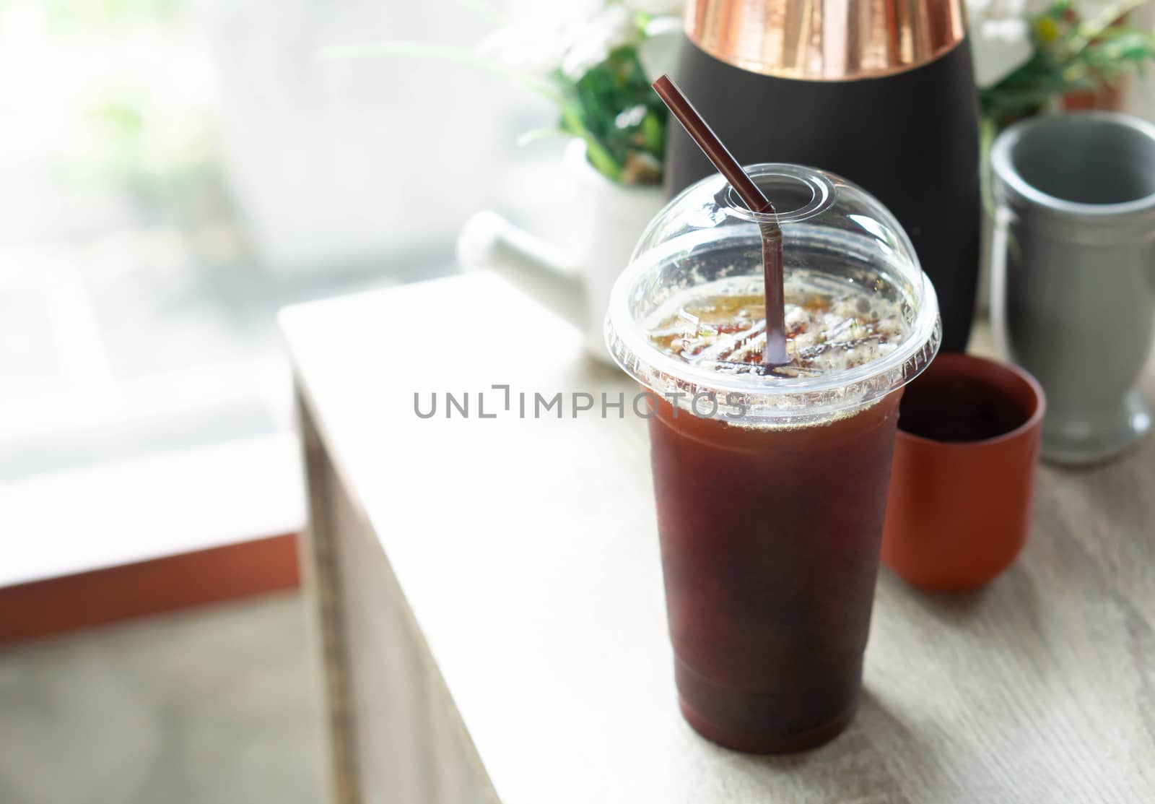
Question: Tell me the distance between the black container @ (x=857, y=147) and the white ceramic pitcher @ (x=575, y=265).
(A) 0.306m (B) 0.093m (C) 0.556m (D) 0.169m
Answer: D

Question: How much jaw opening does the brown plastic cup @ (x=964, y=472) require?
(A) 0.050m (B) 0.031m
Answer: A

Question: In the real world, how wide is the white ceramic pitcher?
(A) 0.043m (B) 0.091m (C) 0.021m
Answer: B

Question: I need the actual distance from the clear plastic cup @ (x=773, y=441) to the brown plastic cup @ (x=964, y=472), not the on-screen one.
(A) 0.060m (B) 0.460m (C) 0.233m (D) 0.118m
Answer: D

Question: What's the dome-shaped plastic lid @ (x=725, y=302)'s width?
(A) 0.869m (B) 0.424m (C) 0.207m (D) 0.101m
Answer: D

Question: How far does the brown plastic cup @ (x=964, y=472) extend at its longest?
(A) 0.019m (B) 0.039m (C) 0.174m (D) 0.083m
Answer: D

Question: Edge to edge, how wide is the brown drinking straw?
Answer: 0.006m.

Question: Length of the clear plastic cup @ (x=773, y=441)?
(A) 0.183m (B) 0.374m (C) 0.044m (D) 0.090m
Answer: A

